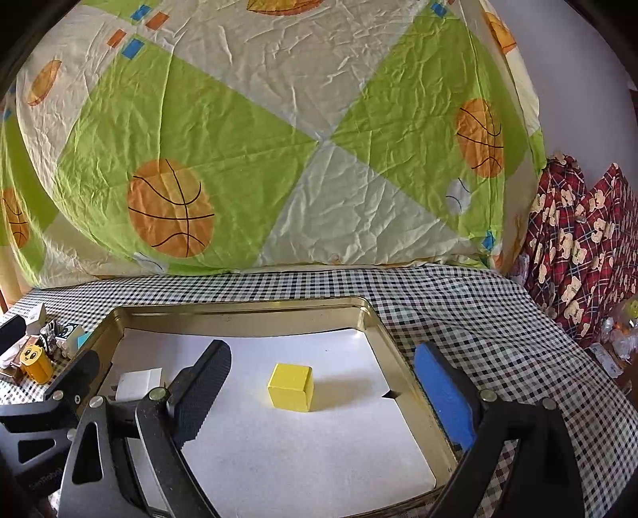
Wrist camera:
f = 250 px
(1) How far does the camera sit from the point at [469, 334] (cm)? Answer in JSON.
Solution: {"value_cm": 25.2}
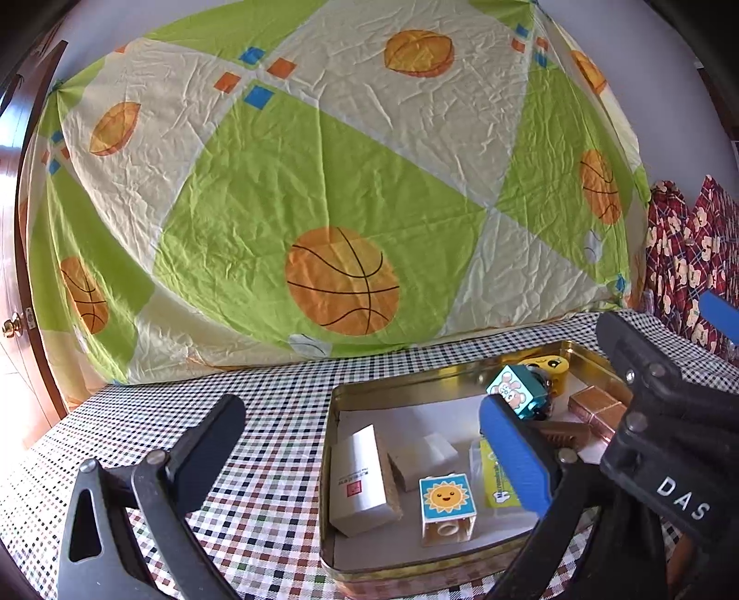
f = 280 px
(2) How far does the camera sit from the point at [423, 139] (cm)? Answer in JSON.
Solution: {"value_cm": 35.2}
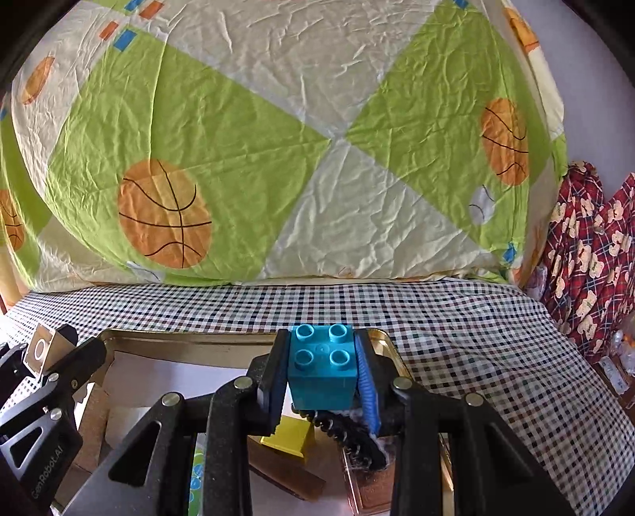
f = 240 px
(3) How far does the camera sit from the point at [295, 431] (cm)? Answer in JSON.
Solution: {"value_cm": 13.2}
